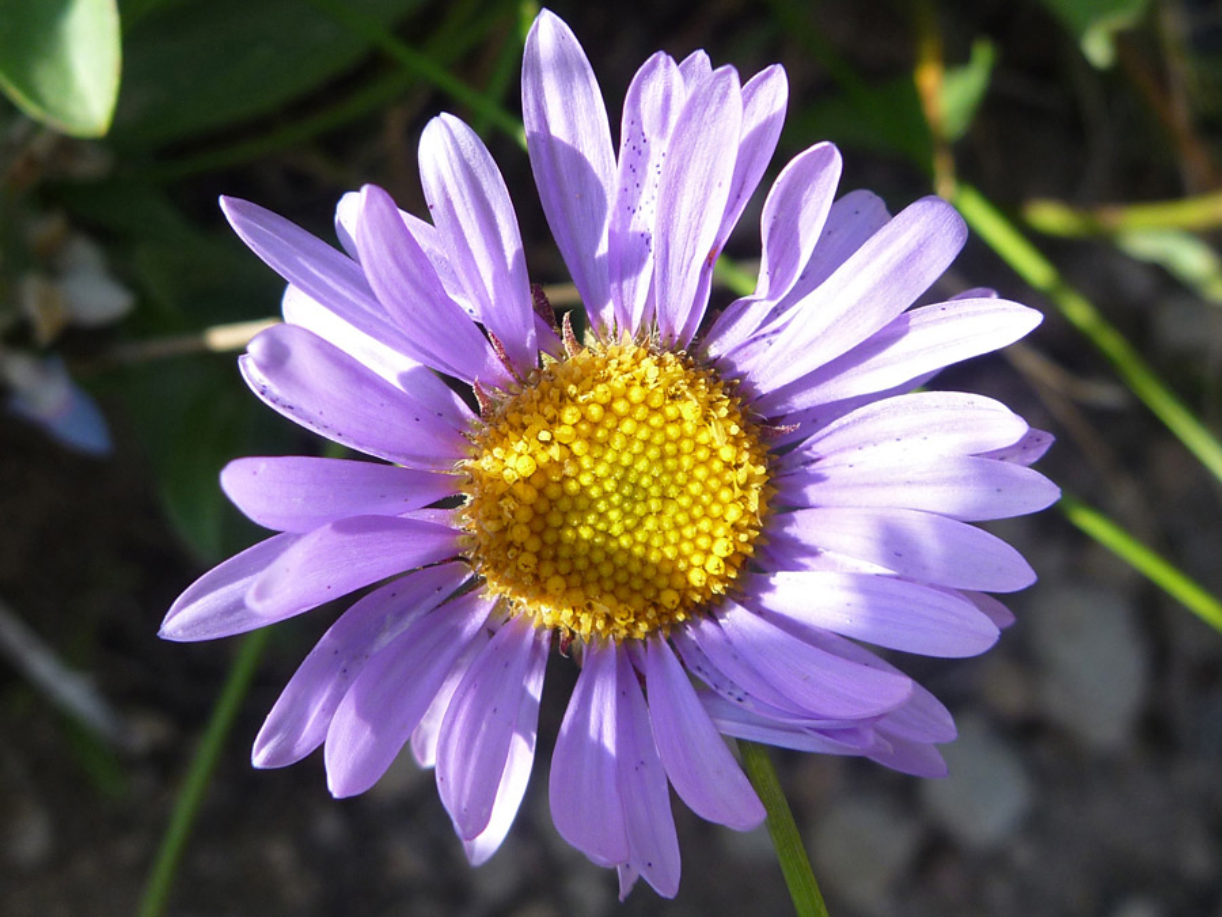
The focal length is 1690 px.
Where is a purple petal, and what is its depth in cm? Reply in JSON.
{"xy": [570, 156], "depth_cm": 7.9}
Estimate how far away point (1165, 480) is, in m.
0.136
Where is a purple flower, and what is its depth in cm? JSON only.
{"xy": [623, 468], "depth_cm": 8.7}
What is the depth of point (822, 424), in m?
0.087
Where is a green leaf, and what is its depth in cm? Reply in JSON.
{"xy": [967, 88], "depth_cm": 10.8}
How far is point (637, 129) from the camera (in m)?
0.078
